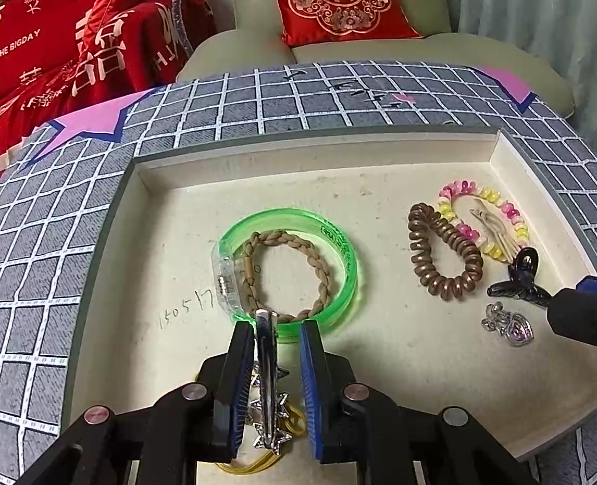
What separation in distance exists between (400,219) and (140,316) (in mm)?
167

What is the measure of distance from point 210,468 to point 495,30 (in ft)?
4.26

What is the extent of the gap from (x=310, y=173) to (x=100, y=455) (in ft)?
0.69

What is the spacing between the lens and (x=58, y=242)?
20.2 centimetres

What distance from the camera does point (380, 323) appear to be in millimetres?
155

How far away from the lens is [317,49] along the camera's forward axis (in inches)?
29.09

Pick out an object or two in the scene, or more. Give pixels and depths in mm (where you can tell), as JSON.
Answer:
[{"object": "yellow elastic", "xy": [252, 464], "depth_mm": 113}, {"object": "silver star hair clip", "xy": [269, 392], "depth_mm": 118}, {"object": "braided tan band", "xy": [316, 256]}, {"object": "cream tray", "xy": [179, 256], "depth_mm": 186}]

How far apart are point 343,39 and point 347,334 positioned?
86.2 centimetres

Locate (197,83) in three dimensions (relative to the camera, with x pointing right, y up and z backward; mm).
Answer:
(-126, 204, -361)

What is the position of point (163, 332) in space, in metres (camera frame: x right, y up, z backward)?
(-0.071, -0.047, -0.155)

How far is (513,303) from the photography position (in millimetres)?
157

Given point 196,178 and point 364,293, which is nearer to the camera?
point 364,293

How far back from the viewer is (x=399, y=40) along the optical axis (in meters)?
0.75

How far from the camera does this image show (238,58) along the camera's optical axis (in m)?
0.57

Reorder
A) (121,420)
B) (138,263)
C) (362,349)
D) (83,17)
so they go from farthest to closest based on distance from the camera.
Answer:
1. (83,17)
2. (138,263)
3. (362,349)
4. (121,420)

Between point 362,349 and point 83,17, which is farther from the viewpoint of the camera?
point 83,17

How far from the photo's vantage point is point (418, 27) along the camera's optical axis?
84.0 centimetres

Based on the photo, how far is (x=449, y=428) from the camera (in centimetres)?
6.3
